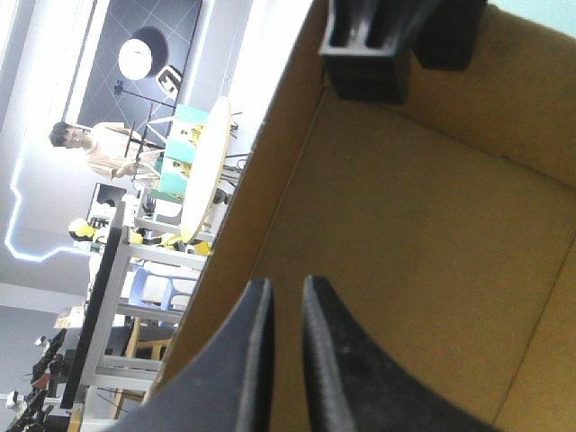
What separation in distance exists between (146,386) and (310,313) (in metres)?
2.065

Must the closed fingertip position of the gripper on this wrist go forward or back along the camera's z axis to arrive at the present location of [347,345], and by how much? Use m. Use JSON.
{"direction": "back", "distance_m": 0.037}

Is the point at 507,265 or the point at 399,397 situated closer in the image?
the point at 399,397

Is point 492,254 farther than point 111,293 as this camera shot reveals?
No

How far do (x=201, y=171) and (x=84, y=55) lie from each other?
163.84 inches

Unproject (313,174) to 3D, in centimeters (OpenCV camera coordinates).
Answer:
(1.7, -1.1, 25.8)

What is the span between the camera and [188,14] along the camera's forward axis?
6.017 metres

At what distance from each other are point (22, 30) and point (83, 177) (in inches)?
72.41

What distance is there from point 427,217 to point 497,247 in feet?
0.143

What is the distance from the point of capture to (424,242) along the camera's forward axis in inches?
10.18

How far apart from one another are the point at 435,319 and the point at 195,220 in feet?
6.364

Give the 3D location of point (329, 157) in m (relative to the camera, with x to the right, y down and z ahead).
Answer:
(0.026, -0.021, 0.258)

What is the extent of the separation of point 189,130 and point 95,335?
1661mm

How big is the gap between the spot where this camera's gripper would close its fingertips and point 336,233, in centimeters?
14.1

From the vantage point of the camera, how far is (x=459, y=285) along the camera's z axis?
0.258m

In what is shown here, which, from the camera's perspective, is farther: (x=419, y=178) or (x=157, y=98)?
(x=157, y=98)

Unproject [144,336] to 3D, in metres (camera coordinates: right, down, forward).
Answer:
(-1.075, 1.098, 3.445)

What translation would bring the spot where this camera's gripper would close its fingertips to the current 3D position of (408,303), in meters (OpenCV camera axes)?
(0.070, 0.032, 0.138)

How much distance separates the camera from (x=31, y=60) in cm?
535.6

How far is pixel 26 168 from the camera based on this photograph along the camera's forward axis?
208.74 inches

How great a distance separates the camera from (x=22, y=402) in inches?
69.95

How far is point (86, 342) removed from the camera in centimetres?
175.5

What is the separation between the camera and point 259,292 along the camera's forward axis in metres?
0.106

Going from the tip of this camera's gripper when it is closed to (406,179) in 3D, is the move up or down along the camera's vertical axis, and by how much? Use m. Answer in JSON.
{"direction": "up", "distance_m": 0.040}

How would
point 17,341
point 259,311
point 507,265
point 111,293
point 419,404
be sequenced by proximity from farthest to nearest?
point 17,341 → point 111,293 → point 507,265 → point 259,311 → point 419,404

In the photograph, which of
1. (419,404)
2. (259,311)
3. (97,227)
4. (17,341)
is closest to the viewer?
(419,404)

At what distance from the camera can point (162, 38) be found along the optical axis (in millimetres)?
5913
